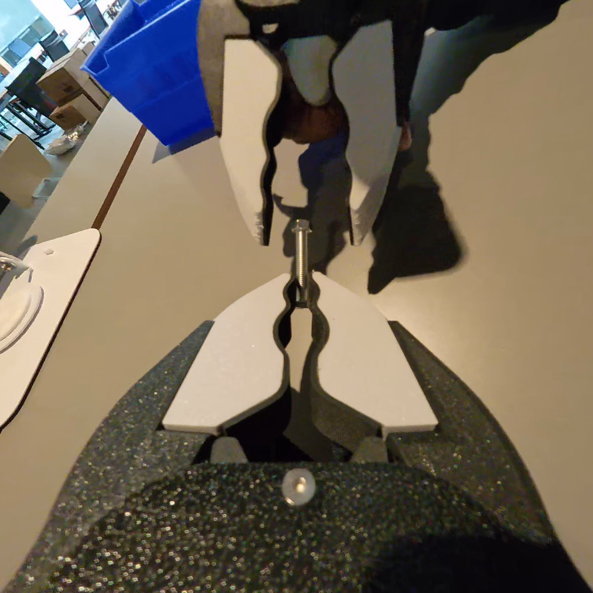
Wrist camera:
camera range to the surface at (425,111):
227 mm
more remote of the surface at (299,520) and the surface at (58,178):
The surface at (58,178)
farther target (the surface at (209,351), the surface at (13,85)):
The surface at (13,85)
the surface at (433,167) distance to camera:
198 mm
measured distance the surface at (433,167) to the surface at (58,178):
2113 mm
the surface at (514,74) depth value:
210 mm
